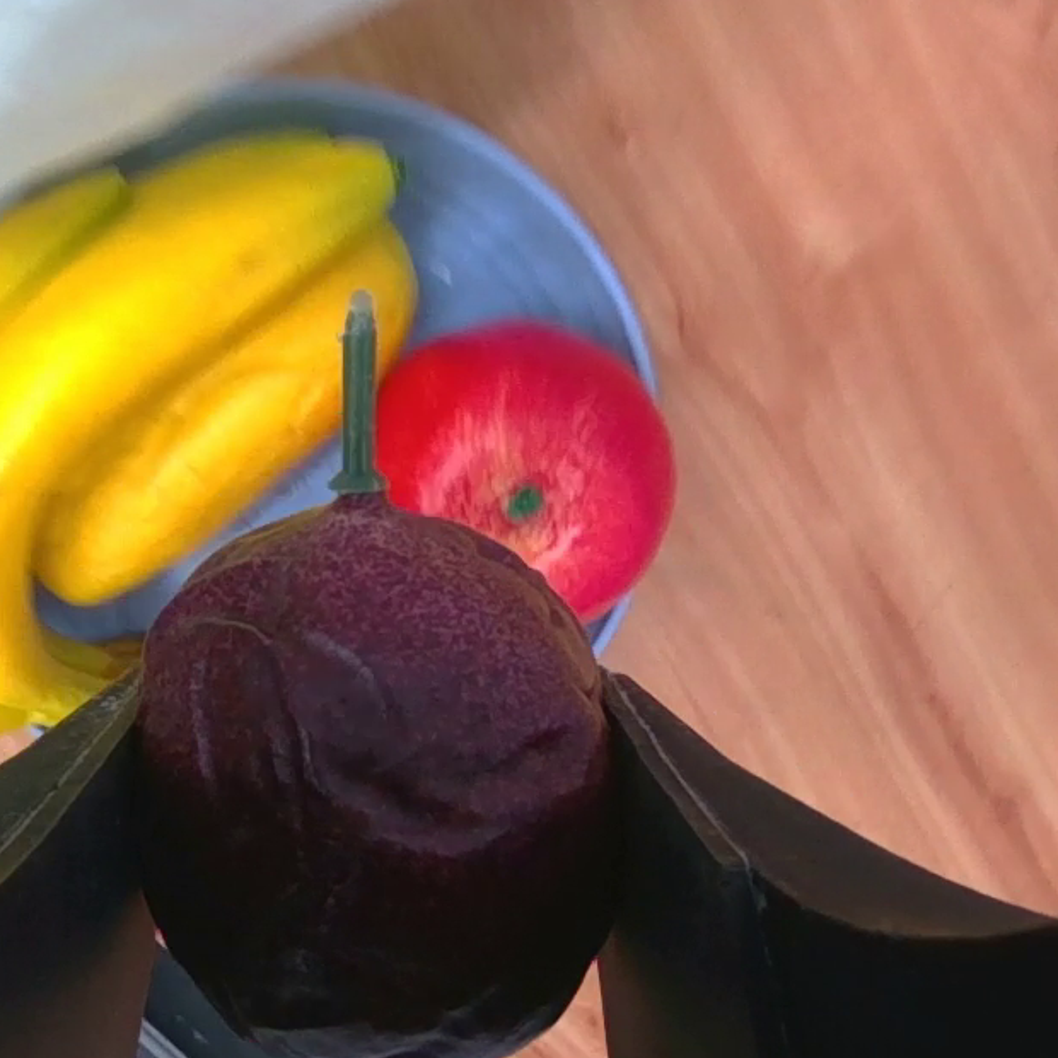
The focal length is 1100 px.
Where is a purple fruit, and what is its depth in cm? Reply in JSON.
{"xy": [371, 744], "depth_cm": 10.7}
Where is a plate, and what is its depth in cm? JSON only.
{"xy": [524, 181], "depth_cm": 26.8}
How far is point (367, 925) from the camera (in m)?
0.106
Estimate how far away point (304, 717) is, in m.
0.108
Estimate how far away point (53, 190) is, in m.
0.247
